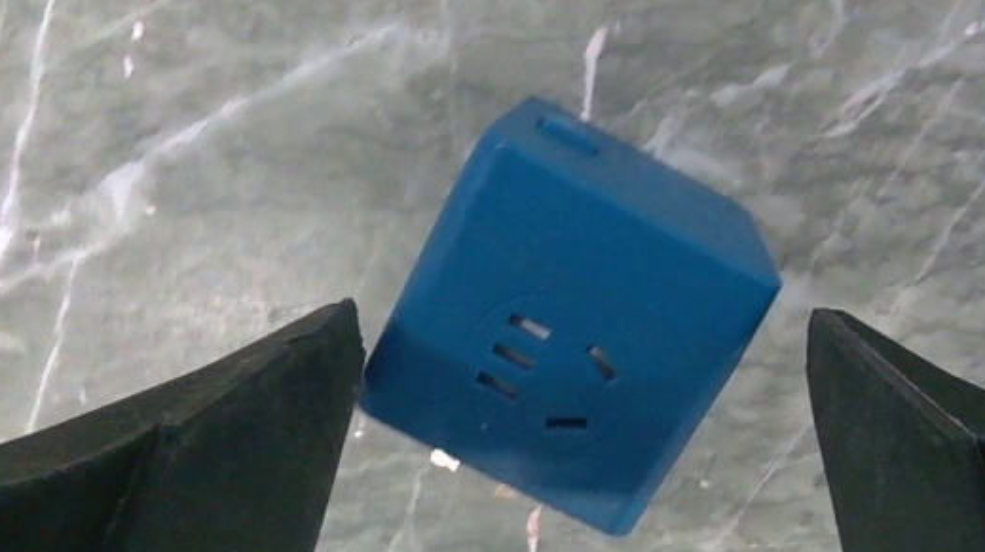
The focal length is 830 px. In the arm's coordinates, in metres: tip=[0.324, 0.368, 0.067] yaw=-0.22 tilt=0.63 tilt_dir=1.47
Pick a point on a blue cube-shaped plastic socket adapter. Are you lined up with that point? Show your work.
Blue cube-shaped plastic socket adapter: at (593, 283)
Going straight down, the gripper lands at: (584, 325)
Gap right in the picture ≈ 0.002 m
Gap up in the picture ≈ 0.010 m
Picture right, in the arm's axes = (cos(yaw), sin(yaw)) = (cos(-0.22), sin(-0.22)) = (0.976, -0.218)
Picture up, in the arm's axes = (-sin(yaw), cos(yaw)) = (0.218, 0.976)
Move = gap right × picture right + gap up × picture up = 0.002 × (0.976, -0.218) + 0.010 × (0.218, 0.976) = (0.004, 0.009) m
Target = tip + move = (0.324, 0.368) + (0.004, 0.009) = (0.328, 0.377) m
Length of the move = √(0.004² + 0.009²) = 0.010 m
Lined up (within 0.02 m)? 0.010 < 0.02, so yes
